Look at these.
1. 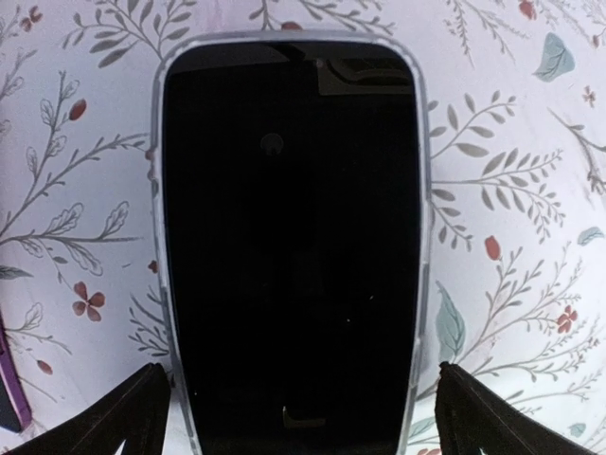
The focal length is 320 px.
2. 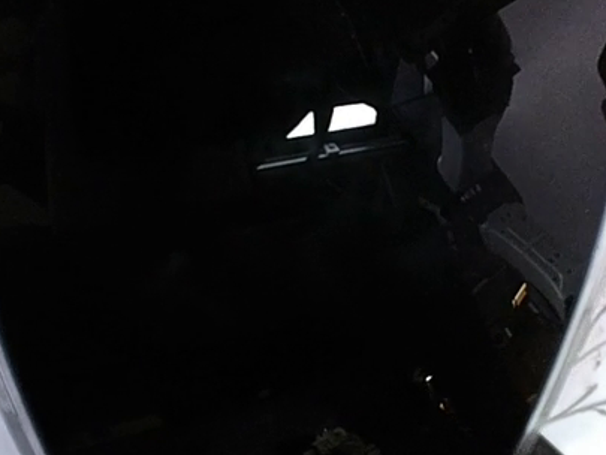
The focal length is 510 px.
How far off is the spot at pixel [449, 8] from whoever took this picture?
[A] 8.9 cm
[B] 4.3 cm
[A]
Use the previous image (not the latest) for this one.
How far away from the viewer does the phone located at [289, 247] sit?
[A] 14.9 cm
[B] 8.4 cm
[B]
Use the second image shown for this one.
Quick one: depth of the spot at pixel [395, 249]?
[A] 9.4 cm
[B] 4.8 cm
[A]
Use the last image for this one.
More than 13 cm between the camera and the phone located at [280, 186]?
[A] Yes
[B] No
[B]
